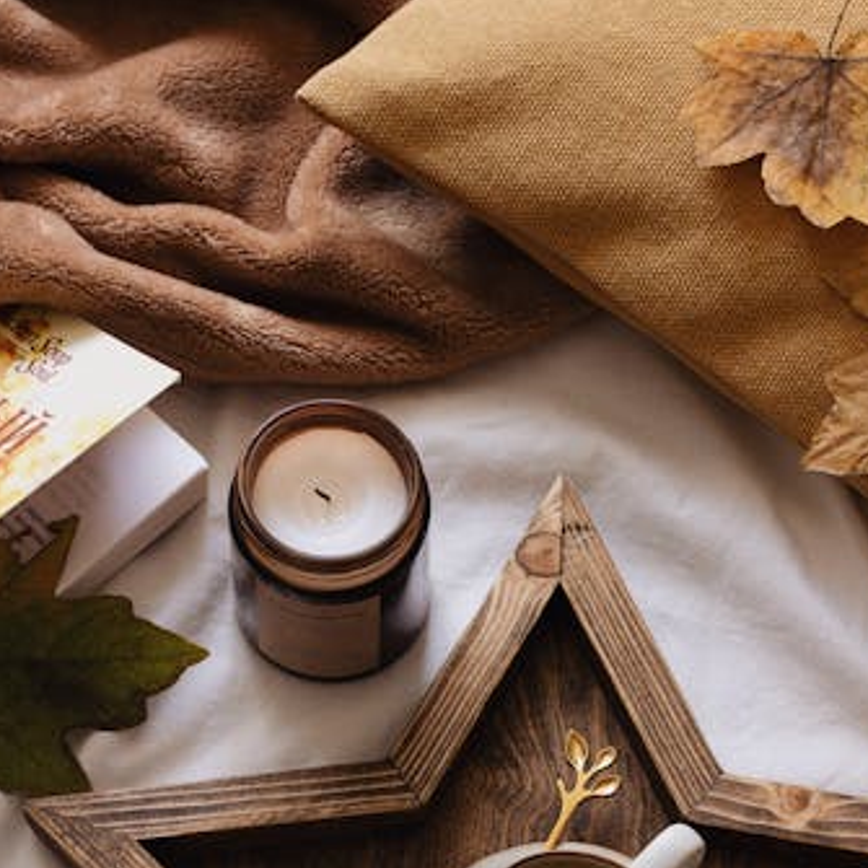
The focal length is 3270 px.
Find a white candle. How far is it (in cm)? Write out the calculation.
Pixel: (330, 493)
Endpoints: (252, 488), (408, 496)
Span in pixels = √((408 − 252)² + (496 − 488)²) = 156 px
Real span ≈ 5.8 cm
Distance from the camera = focal length × real span / span in pixels = 3270 × 5.8 / 156 = 121.6 cm
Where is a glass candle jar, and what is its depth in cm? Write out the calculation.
Pixel: (330, 540)
Endpoints: (325, 400), (335, 677)
Span in pixels = √((335 − 325)² + (677 − 400)²) = 277 px
Real span ≈ 10.4 cm
Distance from the camera = focal length × real span / span in pixels = 3270 × 10.4 / 277 = 122.8 cm
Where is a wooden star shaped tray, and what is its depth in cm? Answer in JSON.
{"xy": [418, 822], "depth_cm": 124.2}
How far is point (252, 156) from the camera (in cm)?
133.2
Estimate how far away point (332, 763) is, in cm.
125.6
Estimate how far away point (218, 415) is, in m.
1.317
